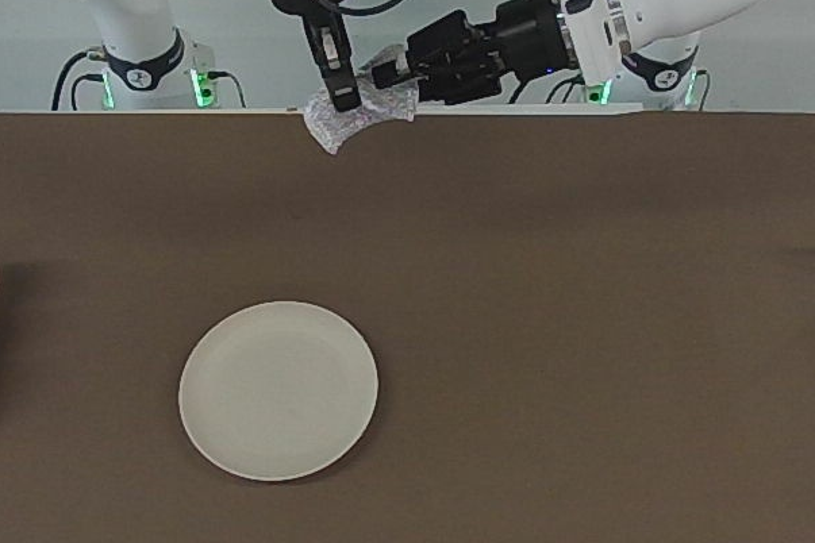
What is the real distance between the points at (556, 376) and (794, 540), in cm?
30.4
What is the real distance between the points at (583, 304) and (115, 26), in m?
0.778
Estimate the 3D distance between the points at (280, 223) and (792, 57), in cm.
149.3
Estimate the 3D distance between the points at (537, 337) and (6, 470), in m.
0.627
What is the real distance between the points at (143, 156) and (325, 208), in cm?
28.0
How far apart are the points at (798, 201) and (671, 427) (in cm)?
41.7
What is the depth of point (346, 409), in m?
0.953
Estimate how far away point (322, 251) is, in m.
1.095
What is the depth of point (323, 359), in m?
0.989
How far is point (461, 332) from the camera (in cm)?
102.4
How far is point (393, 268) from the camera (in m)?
1.078
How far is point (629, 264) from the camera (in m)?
1.095
